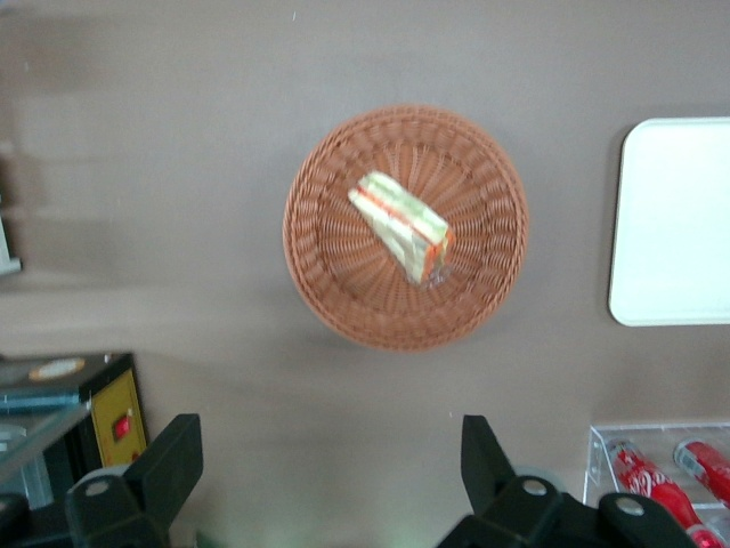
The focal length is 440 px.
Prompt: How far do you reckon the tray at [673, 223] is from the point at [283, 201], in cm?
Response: 50.8

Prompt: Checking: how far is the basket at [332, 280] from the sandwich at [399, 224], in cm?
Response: 14.0

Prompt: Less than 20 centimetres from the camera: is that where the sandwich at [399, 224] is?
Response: Nope

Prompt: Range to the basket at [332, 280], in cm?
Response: 57.7

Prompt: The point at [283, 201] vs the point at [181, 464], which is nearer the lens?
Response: point at [181, 464]

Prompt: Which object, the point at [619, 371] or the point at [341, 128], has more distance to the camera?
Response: point at [619, 371]

